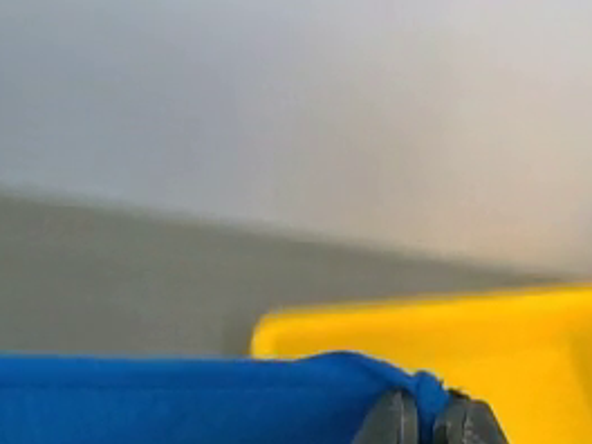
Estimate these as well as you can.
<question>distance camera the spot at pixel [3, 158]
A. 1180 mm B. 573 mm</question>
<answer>B</answer>
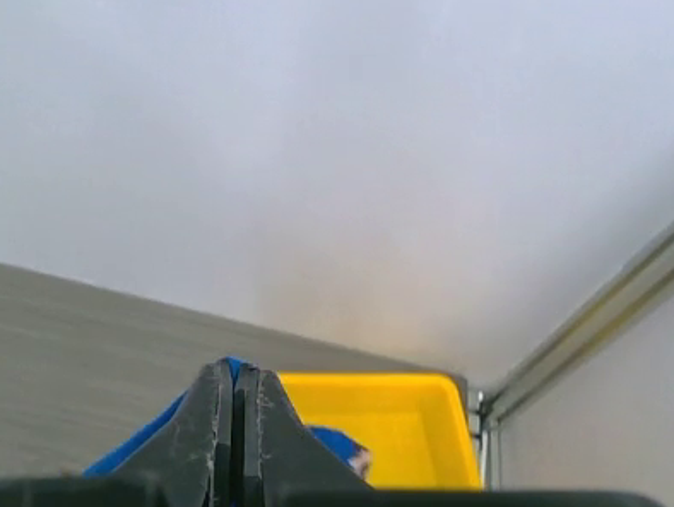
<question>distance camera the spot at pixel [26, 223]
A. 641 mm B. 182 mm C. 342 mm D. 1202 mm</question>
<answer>A</answer>
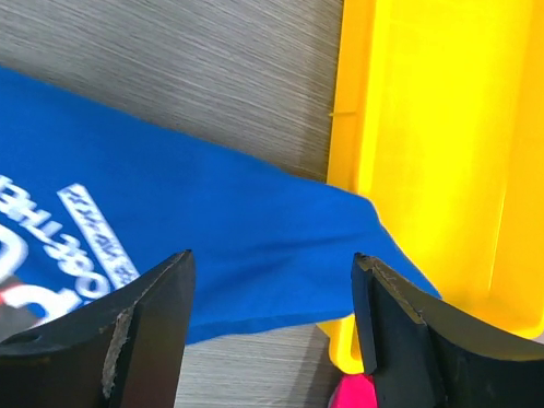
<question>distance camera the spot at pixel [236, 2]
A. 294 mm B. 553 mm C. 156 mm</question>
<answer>A</answer>
